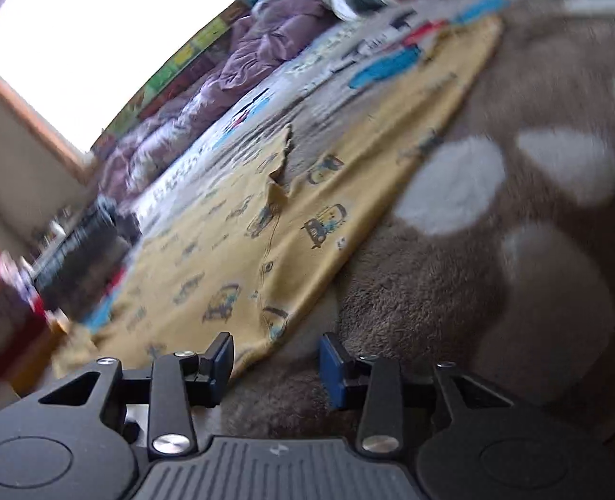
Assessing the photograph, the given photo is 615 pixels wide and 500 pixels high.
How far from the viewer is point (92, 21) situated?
1.44 meters

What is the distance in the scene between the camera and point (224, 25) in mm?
1535

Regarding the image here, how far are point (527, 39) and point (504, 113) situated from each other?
0.319 ft

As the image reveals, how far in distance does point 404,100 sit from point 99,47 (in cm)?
207.4

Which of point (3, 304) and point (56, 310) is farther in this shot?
point (56, 310)

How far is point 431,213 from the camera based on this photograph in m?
0.16

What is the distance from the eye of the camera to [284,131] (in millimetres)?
417

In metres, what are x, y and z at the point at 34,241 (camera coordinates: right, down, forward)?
(-1.907, -0.073, 1.962)

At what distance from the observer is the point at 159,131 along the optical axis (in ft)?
5.09

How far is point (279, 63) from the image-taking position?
53.11 inches

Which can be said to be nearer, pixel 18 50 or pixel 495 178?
pixel 495 178

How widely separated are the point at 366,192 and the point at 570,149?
4.53 inches

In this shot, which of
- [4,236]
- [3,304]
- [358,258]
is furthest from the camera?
[4,236]

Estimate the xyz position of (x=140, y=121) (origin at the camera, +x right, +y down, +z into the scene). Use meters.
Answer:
(-0.910, -0.721, 1.725)

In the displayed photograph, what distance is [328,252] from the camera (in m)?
0.19

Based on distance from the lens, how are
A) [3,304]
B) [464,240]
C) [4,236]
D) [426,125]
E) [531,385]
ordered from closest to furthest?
[531,385]
[464,240]
[426,125]
[3,304]
[4,236]

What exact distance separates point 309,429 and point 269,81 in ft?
4.01

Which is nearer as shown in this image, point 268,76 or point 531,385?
point 531,385

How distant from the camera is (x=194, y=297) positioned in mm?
265

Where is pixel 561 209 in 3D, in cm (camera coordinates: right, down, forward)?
(10.1, -1.6, 11.4)

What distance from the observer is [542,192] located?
0.12 m

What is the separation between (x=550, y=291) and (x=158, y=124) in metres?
1.83

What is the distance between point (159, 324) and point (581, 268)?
11.42 inches
